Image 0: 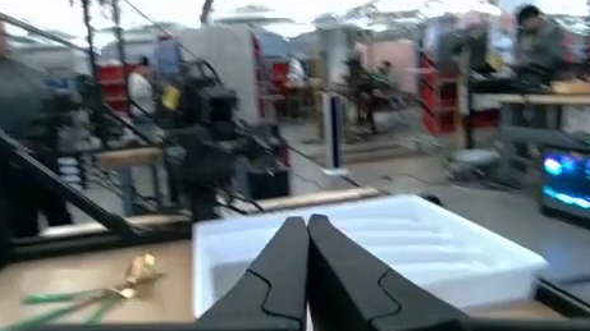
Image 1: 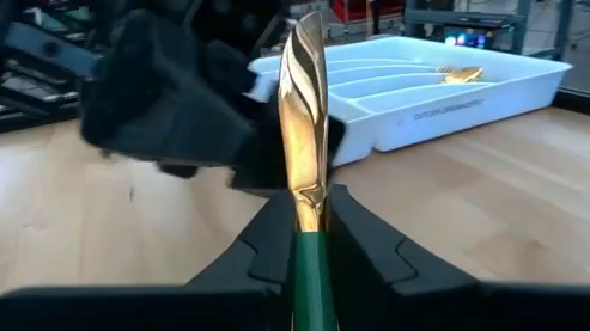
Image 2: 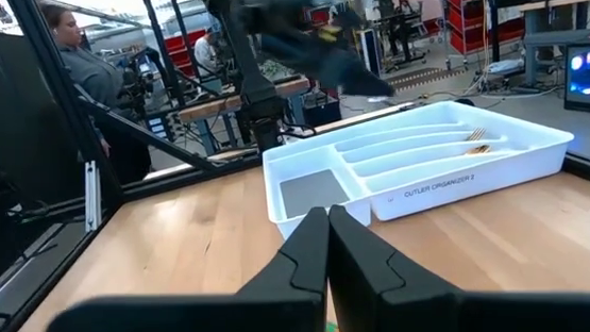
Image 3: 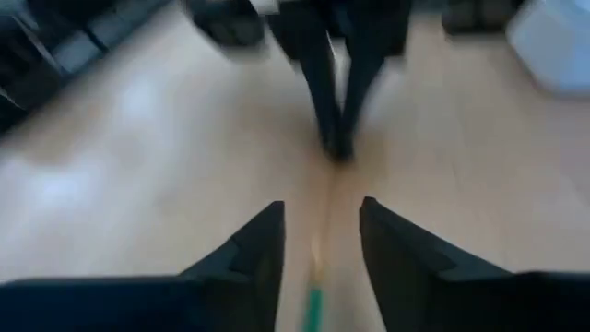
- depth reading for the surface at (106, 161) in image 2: 73 centimeters
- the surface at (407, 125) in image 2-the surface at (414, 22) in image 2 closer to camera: the surface at (407, 125) in image 2
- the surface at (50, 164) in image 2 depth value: 276 centimeters
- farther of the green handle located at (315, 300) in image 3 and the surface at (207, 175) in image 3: the surface at (207, 175) in image 3
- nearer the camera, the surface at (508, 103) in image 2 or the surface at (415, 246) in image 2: the surface at (415, 246) in image 2
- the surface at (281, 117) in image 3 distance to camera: 21 centimeters
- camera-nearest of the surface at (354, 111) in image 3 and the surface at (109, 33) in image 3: the surface at (354, 111) in image 3
